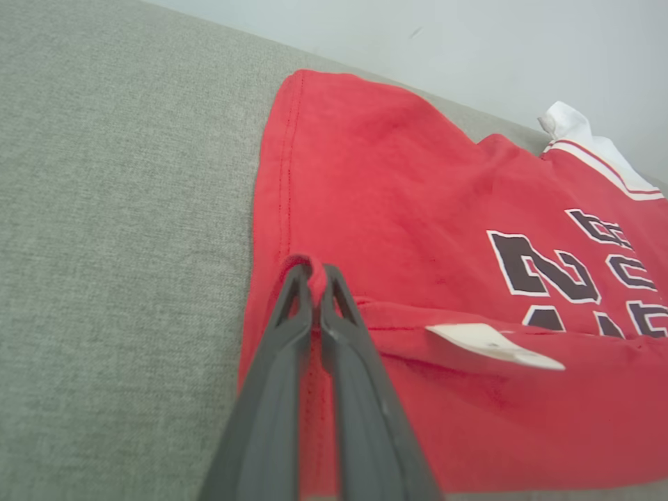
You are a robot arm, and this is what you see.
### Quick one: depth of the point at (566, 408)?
approx. 6.6in

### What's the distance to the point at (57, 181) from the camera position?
approx. 5.1in

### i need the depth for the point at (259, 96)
approx. 8.6in

